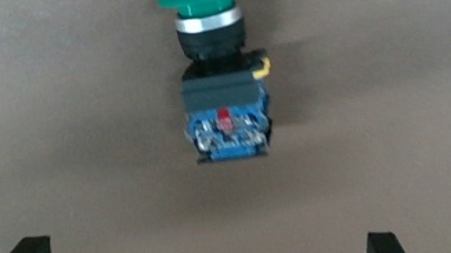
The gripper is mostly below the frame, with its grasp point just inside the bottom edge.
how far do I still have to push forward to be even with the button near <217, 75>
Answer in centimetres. about 6.5cm
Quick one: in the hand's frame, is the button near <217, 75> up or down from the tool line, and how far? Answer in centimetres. 4.2cm up
